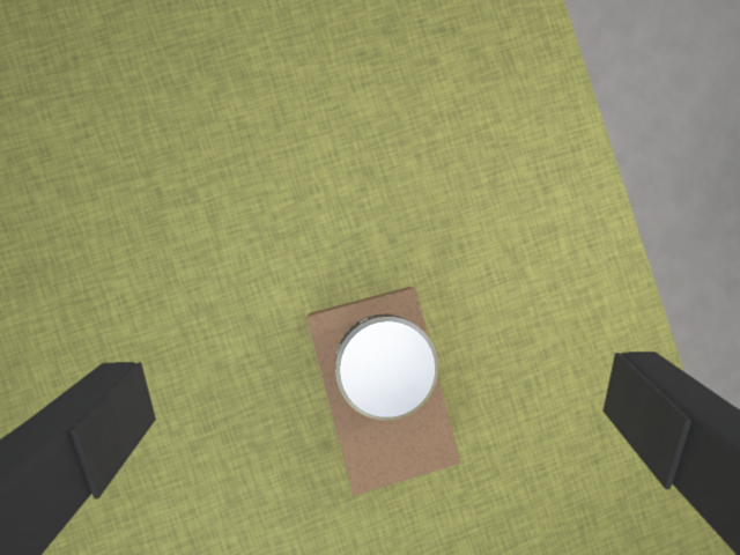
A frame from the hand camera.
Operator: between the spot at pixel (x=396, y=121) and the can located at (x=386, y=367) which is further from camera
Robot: the spot at pixel (x=396, y=121)
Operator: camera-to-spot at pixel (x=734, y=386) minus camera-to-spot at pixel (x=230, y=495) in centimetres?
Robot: about 70.5 cm
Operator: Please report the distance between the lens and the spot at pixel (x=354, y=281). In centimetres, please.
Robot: about 41.1 cm
